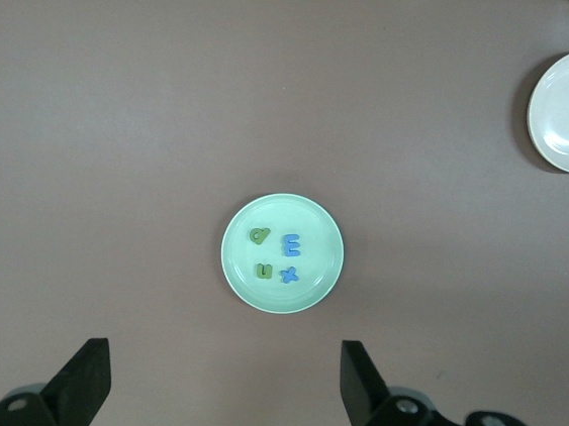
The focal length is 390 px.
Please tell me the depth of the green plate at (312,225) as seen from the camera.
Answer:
658 millimetres.
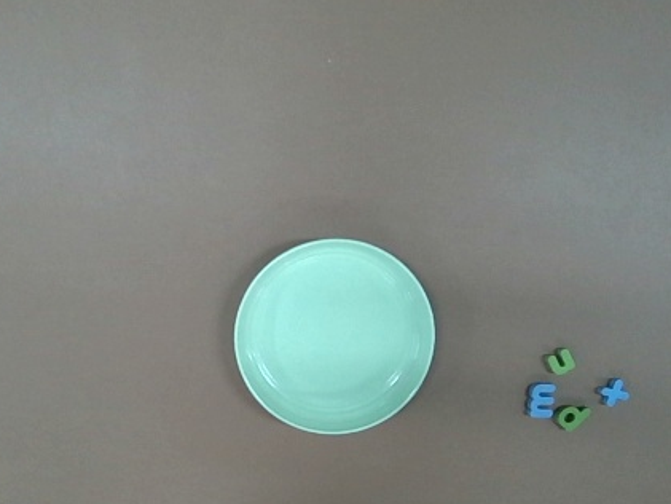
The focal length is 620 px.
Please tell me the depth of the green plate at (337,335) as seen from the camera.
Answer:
641 millimetres.
